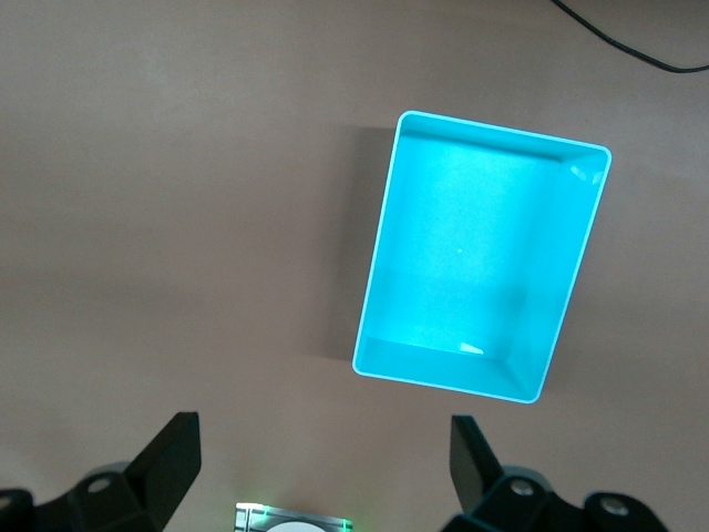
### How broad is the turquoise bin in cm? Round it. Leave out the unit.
26

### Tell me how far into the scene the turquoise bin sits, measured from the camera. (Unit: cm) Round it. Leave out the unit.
58

